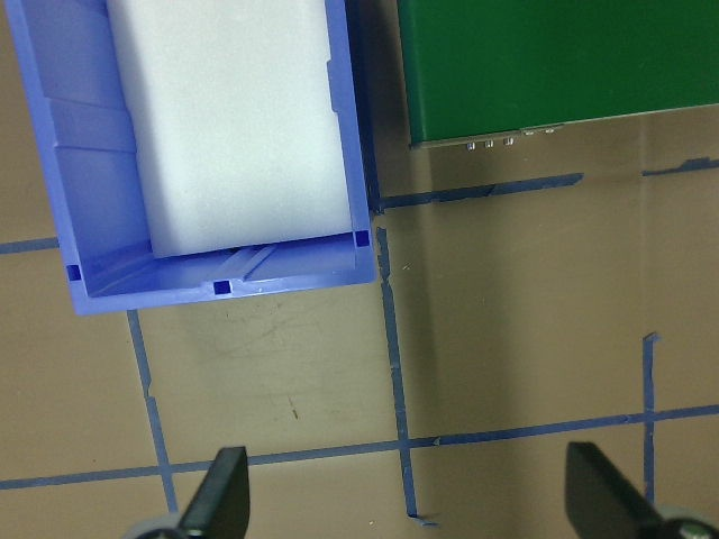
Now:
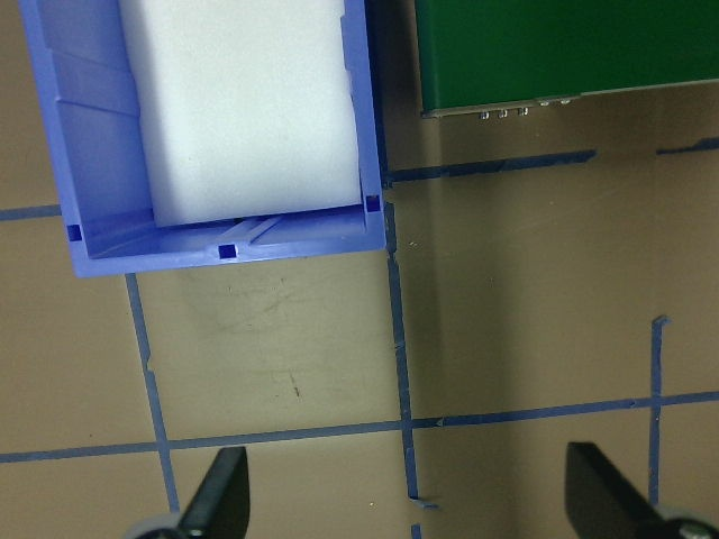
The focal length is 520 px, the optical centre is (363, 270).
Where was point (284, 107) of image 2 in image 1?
[277, 140]
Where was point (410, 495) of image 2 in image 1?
[409, 513]
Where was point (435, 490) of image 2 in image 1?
[434, 508]
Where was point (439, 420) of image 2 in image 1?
[436, 439]
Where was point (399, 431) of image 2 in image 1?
[396, 451]
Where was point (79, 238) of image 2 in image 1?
[78, 278]
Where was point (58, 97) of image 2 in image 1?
[56, 142]
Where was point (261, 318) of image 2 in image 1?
[258, 343]
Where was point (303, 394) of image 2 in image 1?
[302, 417]
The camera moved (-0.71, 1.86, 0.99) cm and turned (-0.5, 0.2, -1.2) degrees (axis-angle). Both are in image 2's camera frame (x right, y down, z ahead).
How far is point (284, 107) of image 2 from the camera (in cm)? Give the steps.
Same point in image 1: (277, 140)
Lens distortion: small
Without the rotation = (277, 140) rotated by (0.5, -0.2, 1.2) degrees = (278, 133)
Parallax in y = 133 − 107 = 26 px
Pixels from centre = 133 − 270 = -137 px
Depth = (focal length × move down − pixels from centre × move ahead) ÷ parallax = (520 × 1.86 − (-137) × 0.99) ÷ 26 = (967.2 − (-135.63)) ÷ 26 = 1102.83 ÷ 26 = 42.4 cm
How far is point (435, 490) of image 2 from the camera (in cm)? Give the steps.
Same point in image 1: (434, 508)
Lens distortion: small
Without the rotation = (434, 508) rotated by (0.5, -0.2, 1.2) degrees = (427, 504)
Parallax in y = 504 − 490 = 14 px
Pixels from centre = 504 − 270 = 234 px
Depth = (focal length × move down − pixels from centre × move ahead) ÷ parallax = (520 × 1.86 − 234 × 0.99) ÷ 14 = (967.2 − 231.66) ÷ 14 = 735.54 ÷ 14 = 52.5 cm
